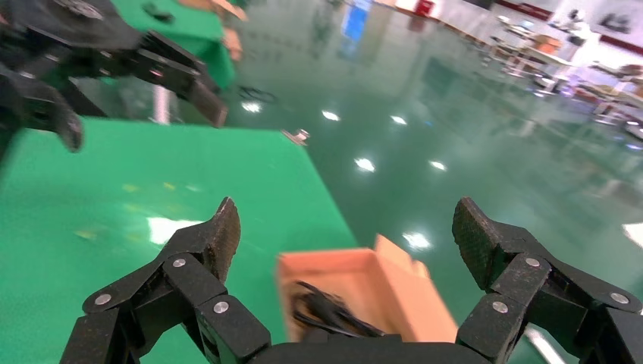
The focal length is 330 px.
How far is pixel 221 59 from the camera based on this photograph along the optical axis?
145.2 centimetres

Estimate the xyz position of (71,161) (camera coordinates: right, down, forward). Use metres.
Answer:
(-0.442, -0.042, 0.575)

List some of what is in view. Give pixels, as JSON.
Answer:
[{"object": "cord", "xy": [326, 311]}, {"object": "box", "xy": [394, 292]}]

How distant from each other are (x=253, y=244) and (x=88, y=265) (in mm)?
228

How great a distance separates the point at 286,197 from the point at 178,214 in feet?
0.67

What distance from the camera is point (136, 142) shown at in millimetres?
665

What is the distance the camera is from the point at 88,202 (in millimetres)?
520

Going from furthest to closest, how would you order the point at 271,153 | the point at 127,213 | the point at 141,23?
the point at 141,23 > the point at 271,153 > the point at 127,213

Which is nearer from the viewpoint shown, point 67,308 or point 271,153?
point 67,308

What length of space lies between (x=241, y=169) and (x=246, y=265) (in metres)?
0.24

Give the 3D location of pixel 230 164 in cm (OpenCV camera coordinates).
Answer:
(-19.7, -4.5, 69.8)

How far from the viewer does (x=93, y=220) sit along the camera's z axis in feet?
1.63

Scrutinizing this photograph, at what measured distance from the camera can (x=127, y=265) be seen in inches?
18.03

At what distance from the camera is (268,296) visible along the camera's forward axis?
1.585ft

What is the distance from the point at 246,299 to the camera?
47.0 cm

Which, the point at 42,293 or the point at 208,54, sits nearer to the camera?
the point at 42,293

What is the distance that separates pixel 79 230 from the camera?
0.48 m

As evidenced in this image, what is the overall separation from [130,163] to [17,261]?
0.24m
